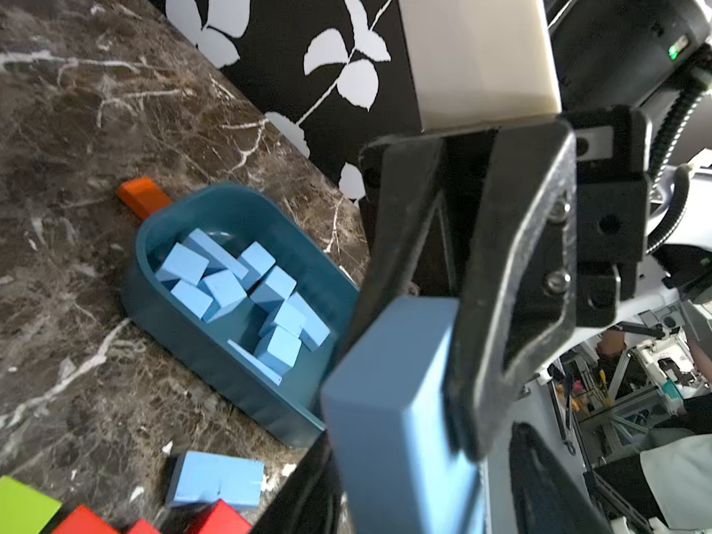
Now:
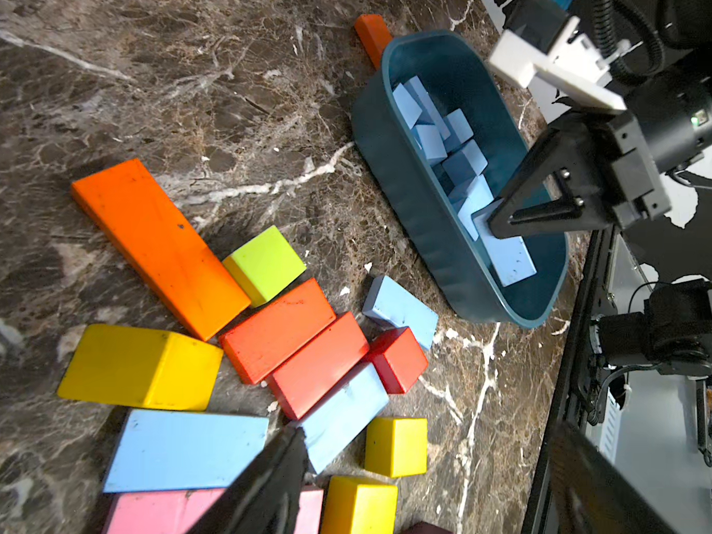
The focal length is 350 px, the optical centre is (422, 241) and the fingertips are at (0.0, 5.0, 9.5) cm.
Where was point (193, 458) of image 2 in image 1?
out of view
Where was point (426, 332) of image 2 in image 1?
[251, 488]
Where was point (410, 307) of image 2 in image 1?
[225, 472]
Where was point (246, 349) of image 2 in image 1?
out of view
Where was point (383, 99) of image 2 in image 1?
[142, 276]
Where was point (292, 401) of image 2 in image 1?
out of view
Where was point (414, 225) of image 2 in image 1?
[217, 380]
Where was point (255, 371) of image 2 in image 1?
out of view
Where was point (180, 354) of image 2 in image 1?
out of view
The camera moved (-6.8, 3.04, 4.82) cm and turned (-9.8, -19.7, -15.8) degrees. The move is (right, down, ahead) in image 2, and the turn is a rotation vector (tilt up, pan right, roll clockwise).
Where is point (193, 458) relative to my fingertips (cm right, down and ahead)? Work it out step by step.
Same point in image 1: out of view, so can't triangulate
Estimated depth ≈ 15.8 cm
Right of the camera ≈ -10.3 cm
Down from the camera ≈ 9.2 cm
From the fingertips = (right, down, depth) - fingertips = (-10.3, 9.2, 15.8) - (0.0, 5.0, 9.5) = (-10.3, 4.2, 6.3) cm
Is that point where the fingertips would close? no
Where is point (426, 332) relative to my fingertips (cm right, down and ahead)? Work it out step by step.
Same point in image 1: (251, 488)
Lens distortion: small
Without the rotation = (251, 488) rotated by (9.8, 19.7, 15.8) degrees = (349, 357)
Shift in x = 349 - 426 = -77 px
Pixels from centre = 349 - 422 = -73 px
Depth = (focal length · move right - pixels from centre · move ahead) / shift = (350 · (-6.8) - (-73) · 4.82) / (-77) = (-2380 - (-351.86)) / (-77) = -2028.14 / (-77) = 26.3 cm
Right of the camera ≈ 0.3 cm
Down from the camera ≈ 6.5 cm
From the fingertips = (right, down, depth) - fingertips = (0.3, 6.5, 26.3) - (0.0, 5.0, 9.5) = (0.3, 1.5, 16.8) cm
Is that point where the fingertips would close? no
